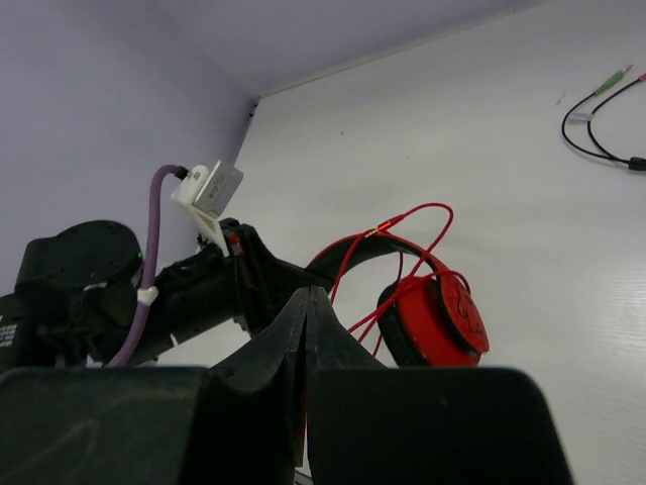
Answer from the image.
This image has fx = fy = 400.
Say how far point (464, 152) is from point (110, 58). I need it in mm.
670 mm

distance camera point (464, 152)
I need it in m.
0.54 m

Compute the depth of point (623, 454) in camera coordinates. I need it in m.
0.33 m

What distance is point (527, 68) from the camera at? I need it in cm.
54 cm

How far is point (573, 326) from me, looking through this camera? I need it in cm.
38 cm

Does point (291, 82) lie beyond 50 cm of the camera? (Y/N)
Y

